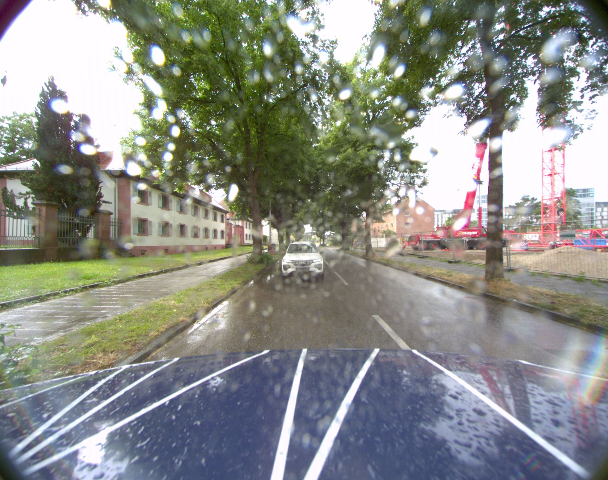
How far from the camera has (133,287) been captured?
7.26m

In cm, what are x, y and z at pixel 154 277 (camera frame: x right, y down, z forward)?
(-620, 144, 879)

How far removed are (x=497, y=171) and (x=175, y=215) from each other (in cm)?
2789

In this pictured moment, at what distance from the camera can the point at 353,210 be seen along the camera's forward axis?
29030mm

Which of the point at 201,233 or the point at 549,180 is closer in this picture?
the point at 201,233

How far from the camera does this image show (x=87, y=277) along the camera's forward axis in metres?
7.96

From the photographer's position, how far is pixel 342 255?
73.9 ft

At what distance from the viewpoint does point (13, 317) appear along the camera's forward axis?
433 centimetres

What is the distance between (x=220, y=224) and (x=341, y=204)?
69.9ft

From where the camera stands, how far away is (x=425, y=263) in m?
13.6

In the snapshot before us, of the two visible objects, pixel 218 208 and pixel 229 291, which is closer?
pixel 229 291

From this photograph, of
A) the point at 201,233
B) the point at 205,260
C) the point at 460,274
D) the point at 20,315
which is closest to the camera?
the point at 20,315

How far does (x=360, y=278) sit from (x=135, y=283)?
862 centimetres

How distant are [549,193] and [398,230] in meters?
26.5

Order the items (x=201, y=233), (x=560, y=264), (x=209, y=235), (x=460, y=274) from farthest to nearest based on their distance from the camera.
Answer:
(x=209, y=235), (x=201, y=233), (x=560, y=264), (x=460, y=274)

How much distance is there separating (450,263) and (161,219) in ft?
85.1

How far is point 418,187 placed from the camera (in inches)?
695

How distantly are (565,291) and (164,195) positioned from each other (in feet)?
94.8

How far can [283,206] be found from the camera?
2291cm

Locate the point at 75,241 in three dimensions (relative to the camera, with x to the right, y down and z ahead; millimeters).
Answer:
(-16270, -33, 15146)

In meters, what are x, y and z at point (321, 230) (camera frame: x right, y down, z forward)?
(5.45, -3.67, 69.04)

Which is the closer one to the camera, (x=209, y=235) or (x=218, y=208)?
(x=209, y=235)

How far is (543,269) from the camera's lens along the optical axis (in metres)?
17.5
